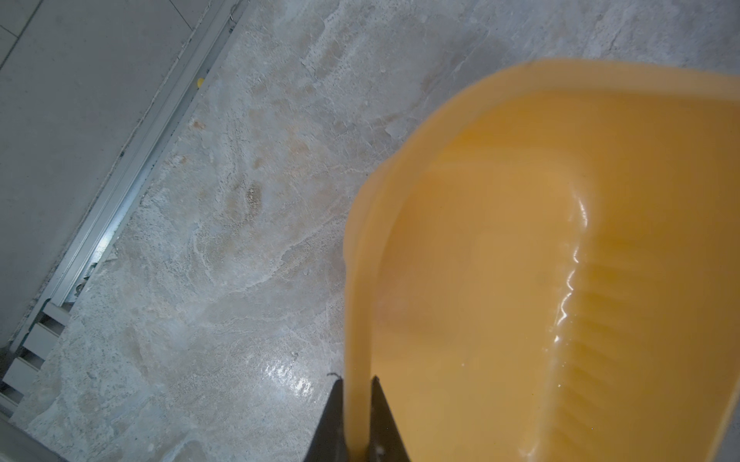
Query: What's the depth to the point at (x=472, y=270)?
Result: Roughly 5.6 in from the viewpoint.
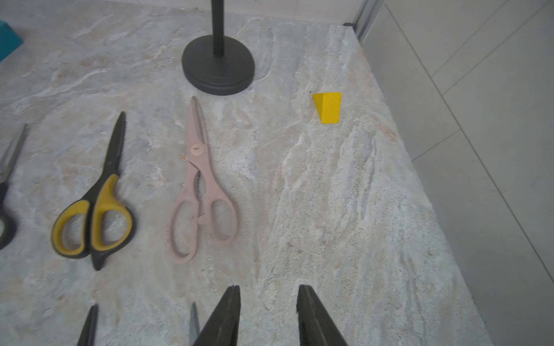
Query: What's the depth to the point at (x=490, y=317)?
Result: Roughly 9.8 in from the viewpoint.
